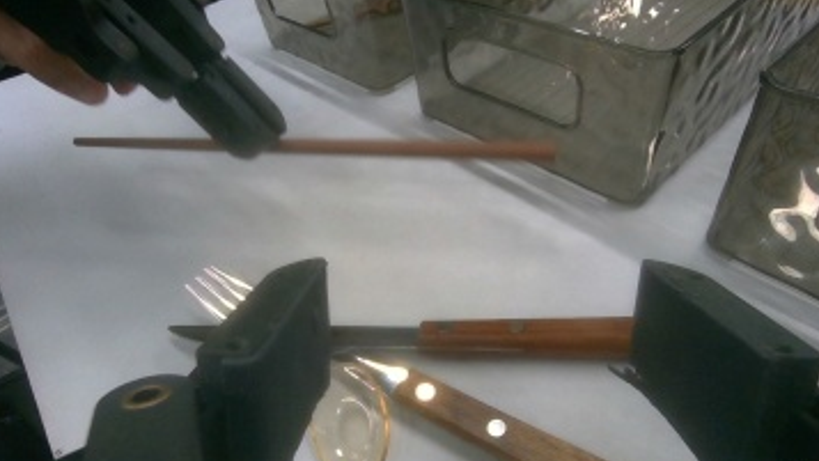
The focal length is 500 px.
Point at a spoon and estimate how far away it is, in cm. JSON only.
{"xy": [349, 423], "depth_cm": 18.1}
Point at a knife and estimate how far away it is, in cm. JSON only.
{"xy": [549, 338], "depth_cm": 18.0}
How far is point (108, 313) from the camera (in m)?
0.233
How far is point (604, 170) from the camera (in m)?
0.227
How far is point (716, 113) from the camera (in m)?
0.244
